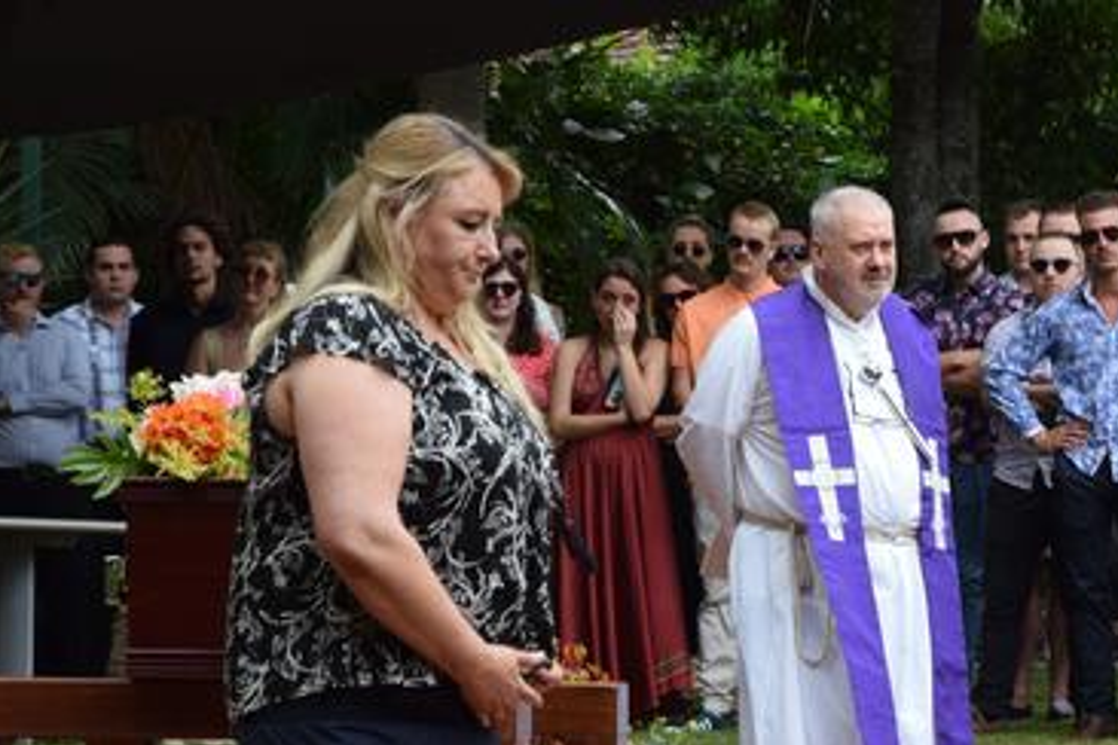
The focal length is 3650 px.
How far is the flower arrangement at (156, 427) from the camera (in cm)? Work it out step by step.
Edges: (64, 461), (250, 434)
Real size ≈ 35.2 cm
Apparent size = √((250 - 64)² + (461 - 434)²) = 188 px
Distance = focal length · real size / apparent size = 3650 · 35.2 / 188 = 683.4 cm
